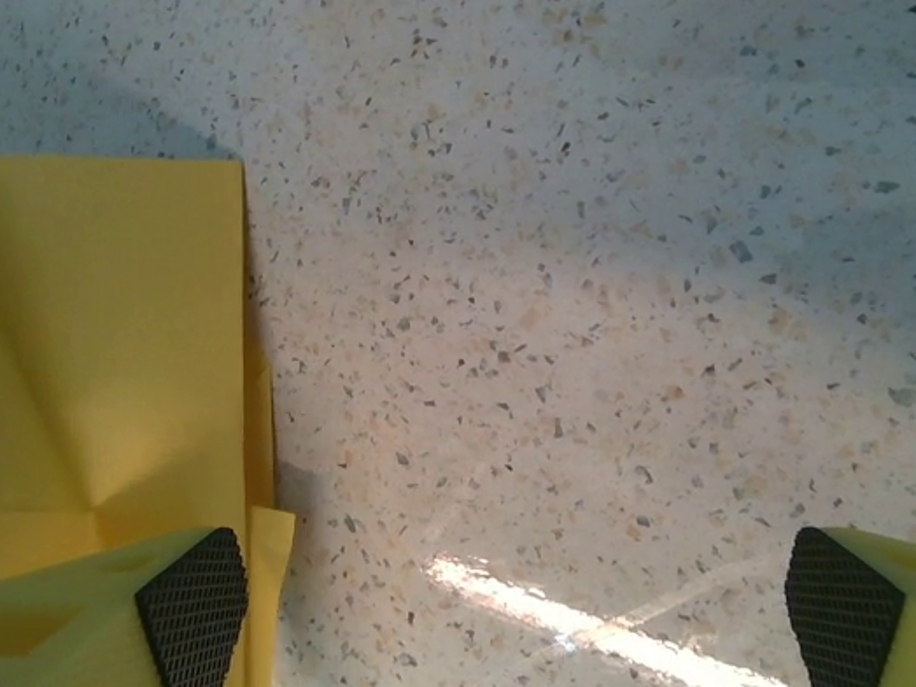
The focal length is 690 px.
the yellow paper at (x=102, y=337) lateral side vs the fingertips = Left.
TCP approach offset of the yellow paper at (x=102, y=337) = 9.6 centimeters.
